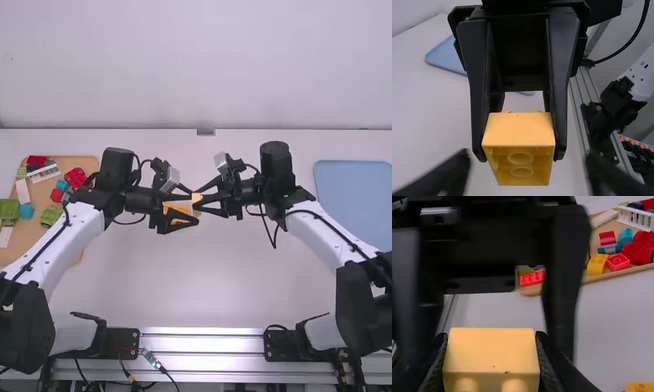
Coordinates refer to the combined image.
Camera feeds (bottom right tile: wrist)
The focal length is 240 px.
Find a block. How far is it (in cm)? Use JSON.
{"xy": [491, 356], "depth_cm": 7.8}
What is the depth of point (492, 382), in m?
0.075
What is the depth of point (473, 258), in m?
0.145
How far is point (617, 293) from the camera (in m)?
0.434
